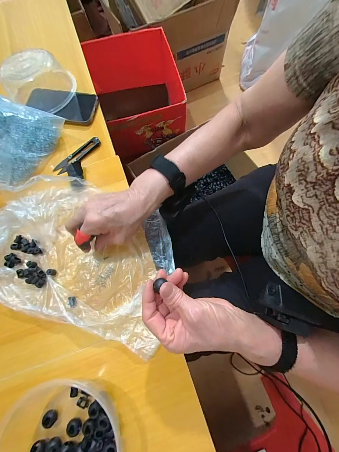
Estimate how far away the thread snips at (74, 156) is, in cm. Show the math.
Edge pixels: (57, 174), (100, 140)
Real span ≈ 10.3 cm
Apparent span = √((100 − 57)² + (174 − 140)²) = 55 px
Focal length ≈ 200 px
Distance = focal length × real span ÷ apparent span = 200 × 10.3 ÷ 55 = 37.5 cm
